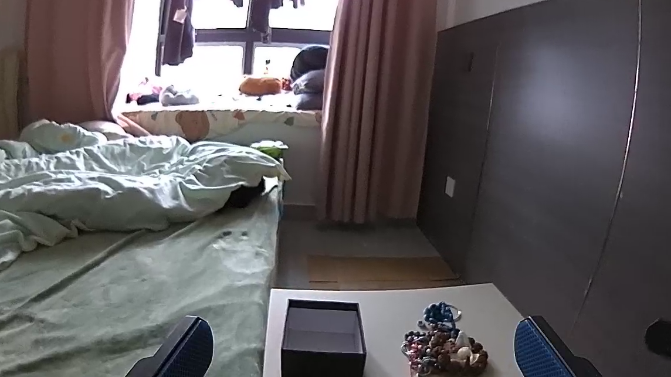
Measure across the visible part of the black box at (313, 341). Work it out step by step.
True span ≈ 10.7 cm
Edge pixels: (282, 340), (365, 345)
Apparent span = √((365 − 282)² + (345 − 340)²) = 83 px
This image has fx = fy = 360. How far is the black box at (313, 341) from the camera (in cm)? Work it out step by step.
Distance from the camera = focal length × true span ÷ apparent span = 360 × 10.7 ÷ 83 = 46.4 cm
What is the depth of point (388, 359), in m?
0.49
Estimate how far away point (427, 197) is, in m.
2.07
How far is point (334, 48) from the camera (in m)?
1.76
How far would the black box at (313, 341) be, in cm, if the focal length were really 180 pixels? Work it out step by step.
Distance from the camera = focal length × true span ÷ apparent span = 180 × 10.7 ÷ 83 = 23.2 cm
